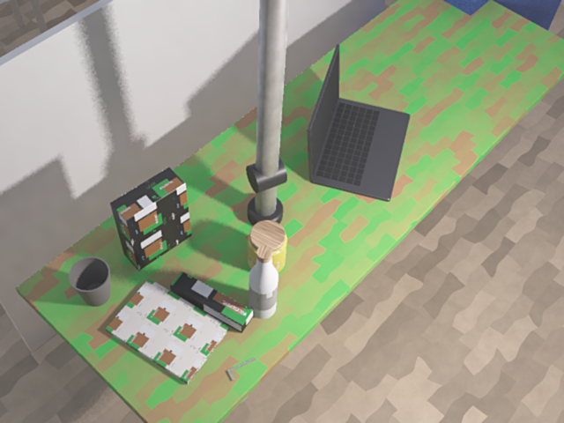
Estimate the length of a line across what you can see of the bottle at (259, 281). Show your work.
True span ~ 5.6 cm
Opposite edges: (250, 281), (277, 283)
Apparent span = sqrt((277 - 250)**2 + (283 - 281)**2) = 27 px
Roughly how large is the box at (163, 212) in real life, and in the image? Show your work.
True span ~ 17.1 cm
Opposite edges: (120, 239), (187, 198)
Apparent span = sqrt((187 - 120)**2 + (239 - 198)**2) = 79 px
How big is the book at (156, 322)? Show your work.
True span ~ 21.6 cm
Opposite edges: (127, 303), (208, 355)
Apparent span = sqrt((208 - 127)**2 + (355 - 303)**2) = 96 px
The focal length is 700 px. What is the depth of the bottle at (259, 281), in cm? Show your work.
Depth = focal length * true span / apparent span = 700 * 5.6 / 27 = 145.2 cm
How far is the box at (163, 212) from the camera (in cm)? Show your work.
Depth = focal length * true span / apparent span = 700 * 17.1 / 79 = 151.5 cm
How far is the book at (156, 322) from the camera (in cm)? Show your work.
Depth = focal length * true span / apparent span = 700 * 21.6 / 96 = 157.5 cm
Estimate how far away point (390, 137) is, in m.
1.84
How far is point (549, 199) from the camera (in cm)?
253.3
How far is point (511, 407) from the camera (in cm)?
208.1
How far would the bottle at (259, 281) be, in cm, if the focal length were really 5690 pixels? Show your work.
Depth = focal length * true span / apparent span = 5690 * 5.6 / 27 = 1180.1 cm
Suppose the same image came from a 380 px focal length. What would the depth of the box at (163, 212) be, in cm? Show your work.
Depth = focal length * true span / apparent span = 380 * 17.1 / 79 = 82.3 cm
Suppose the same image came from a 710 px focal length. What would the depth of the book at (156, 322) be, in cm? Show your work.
Depth = focal length * true span / apparent span = 710 * 21.6 / 96 = 159.8 cm
